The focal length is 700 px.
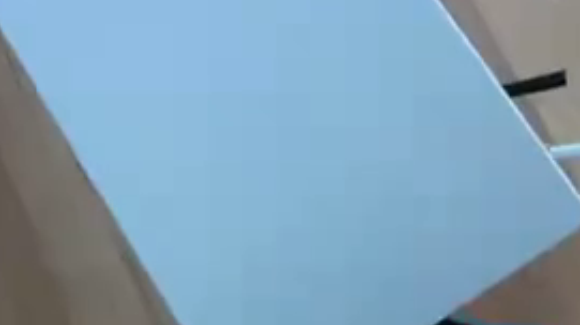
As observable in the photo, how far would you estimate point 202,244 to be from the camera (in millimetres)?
97

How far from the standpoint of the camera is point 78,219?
0.151 m

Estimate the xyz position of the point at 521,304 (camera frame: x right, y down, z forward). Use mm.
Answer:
(45, 28, 130)

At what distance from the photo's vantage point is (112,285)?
0.146 metres

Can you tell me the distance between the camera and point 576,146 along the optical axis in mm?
133

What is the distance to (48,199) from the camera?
0.501 ft

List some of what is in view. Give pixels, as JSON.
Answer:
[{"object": "flat white cover", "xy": [238, 131]}]

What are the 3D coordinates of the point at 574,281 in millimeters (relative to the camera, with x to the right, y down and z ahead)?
(55, 23, 129)

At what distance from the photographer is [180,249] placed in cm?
9.8

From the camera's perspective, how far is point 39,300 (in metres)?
0.149

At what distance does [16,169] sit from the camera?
156mm
